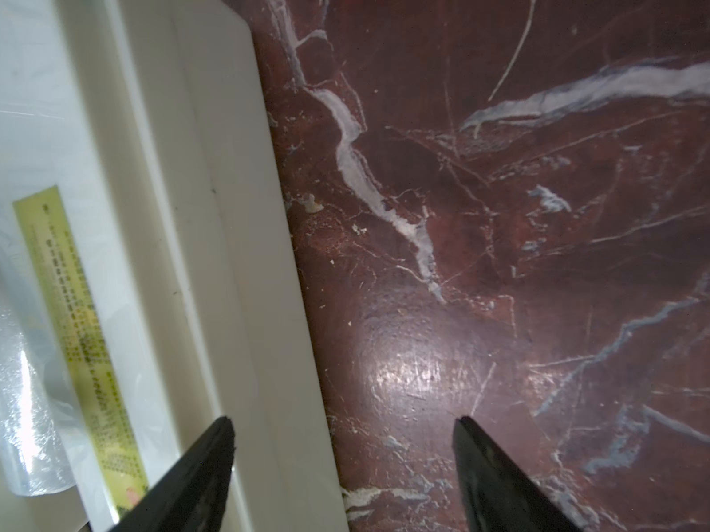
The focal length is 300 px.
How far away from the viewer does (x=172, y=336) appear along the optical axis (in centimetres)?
9.2

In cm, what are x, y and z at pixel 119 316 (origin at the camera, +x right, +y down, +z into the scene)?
(-7.2, 1.4, 8.8)

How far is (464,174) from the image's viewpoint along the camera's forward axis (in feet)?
0.431

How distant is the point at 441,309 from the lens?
0.148 meters

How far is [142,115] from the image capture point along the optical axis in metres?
0.084

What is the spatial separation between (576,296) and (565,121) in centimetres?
6.5

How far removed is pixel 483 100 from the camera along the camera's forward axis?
0.123m

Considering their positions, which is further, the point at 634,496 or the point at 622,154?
the point at 634,496

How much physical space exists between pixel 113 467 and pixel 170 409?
1.71 inches

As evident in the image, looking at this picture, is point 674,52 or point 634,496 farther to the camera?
point 634,496

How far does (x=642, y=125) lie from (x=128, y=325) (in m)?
0.183

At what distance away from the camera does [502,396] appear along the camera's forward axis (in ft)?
0.484

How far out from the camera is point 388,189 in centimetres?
14.3

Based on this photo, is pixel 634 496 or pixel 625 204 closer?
pixel 625 204

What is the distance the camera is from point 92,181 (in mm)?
80

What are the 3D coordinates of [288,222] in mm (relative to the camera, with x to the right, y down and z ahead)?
(-38, -23, 165)

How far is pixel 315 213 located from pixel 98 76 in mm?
97

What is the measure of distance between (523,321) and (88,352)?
17.0 cm

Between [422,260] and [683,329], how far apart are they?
3.91 inches

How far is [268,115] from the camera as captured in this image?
0.508ft

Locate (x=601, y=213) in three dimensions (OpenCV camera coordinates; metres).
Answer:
(0.095, -0.019, 0.119)
